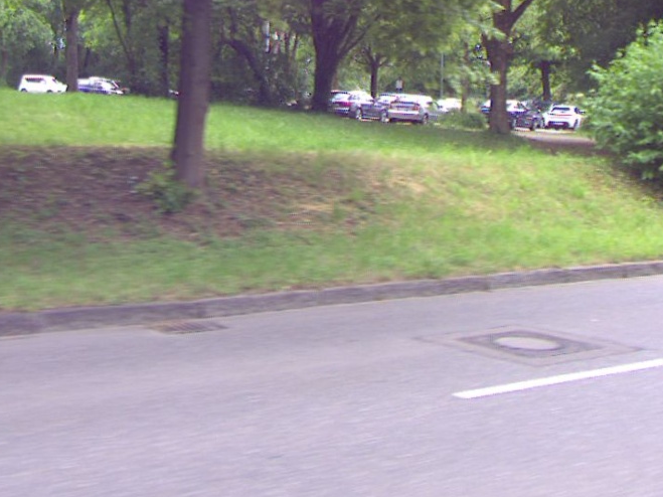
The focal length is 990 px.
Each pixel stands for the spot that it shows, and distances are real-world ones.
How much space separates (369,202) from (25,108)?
1003 centimetres

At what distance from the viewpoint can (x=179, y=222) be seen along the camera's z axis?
38.5 feet

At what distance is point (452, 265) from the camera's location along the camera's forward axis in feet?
35.7

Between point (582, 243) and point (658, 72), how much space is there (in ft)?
24.6

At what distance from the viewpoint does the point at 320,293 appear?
31.7 feet

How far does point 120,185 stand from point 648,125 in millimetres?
10582

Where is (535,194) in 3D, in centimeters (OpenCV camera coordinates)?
(318, -86, 1637)

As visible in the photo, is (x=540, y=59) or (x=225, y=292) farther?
(x=540, y=59)

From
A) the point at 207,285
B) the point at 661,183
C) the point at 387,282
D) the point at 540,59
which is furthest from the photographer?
the point at 540,59

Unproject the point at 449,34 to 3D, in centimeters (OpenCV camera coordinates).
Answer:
(178, -314, 1526)

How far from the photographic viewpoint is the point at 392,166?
1613cm

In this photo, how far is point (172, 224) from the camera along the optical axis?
1158cm

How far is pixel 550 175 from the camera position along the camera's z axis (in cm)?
1757

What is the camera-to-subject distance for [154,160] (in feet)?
45.3

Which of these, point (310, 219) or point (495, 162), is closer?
point (310, 219)

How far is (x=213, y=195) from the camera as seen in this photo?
12646 mm

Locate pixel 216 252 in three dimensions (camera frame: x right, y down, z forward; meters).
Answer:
(-1.15, 0.04, 9.87)

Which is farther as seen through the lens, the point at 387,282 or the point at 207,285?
the point at 387,282

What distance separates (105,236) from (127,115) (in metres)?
11.0

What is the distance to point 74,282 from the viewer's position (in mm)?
8339

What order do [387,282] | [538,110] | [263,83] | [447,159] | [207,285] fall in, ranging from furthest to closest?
[538,110] > [263,83] > [447,159] > [387,282] > [207,285]

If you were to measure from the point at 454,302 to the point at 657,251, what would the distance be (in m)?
4.71

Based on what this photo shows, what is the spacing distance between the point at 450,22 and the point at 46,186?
7303 mm
